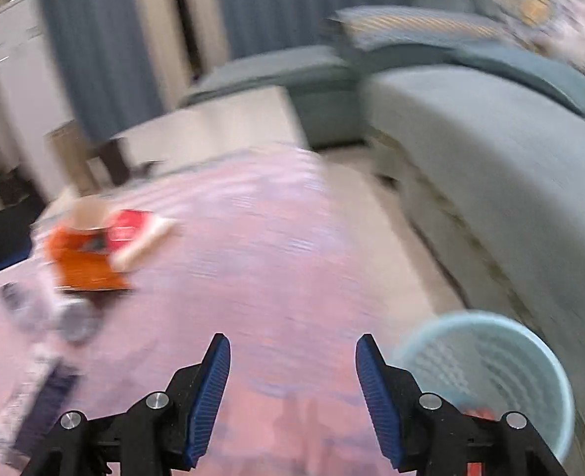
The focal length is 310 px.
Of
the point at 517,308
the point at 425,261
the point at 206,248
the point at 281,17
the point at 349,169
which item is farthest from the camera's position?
the point at 281,17

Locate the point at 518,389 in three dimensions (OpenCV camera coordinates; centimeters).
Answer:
(35.4, 22.4, 33.2)

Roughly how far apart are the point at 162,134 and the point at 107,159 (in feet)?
1.057

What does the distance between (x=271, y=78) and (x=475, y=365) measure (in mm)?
1194

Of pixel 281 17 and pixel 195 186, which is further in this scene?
pixel 281 17

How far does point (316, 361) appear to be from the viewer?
0.208 m

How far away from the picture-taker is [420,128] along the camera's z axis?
2.252 ft

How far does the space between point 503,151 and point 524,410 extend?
0.418 metres

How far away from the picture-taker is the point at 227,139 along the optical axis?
25.07 inches

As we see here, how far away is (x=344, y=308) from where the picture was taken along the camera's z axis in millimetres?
239

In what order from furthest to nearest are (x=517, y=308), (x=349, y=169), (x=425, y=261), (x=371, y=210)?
(x=349, y=169) → (x=371, y=210) → (x=425, y=261) → (x=517, y=308)

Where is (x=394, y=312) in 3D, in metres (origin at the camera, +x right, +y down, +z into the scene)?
(0.248, 0.176, 0.696)

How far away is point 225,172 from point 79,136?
0.374 m

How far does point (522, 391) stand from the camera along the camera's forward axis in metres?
0.322

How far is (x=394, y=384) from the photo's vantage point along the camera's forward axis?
8.2 cm

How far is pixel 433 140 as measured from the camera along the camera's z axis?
63.2 cm

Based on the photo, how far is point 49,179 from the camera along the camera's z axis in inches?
67.78

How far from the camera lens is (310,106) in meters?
1.227

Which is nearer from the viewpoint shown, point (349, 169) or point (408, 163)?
point (408, 163)

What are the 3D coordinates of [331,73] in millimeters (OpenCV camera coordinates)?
(157, -690, 1139)

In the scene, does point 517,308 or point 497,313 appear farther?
point 497,313

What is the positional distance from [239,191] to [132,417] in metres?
0.374
